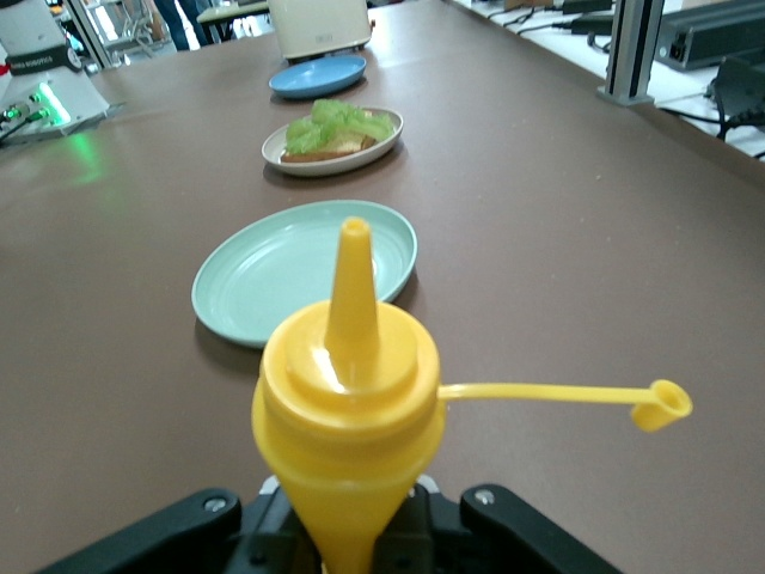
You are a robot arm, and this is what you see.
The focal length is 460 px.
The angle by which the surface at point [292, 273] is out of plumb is 89°.
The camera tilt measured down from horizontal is 38°.
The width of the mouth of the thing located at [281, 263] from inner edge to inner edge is 18 centimeters.
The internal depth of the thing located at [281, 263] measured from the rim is 2 centimeters.
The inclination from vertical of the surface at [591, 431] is 90°.
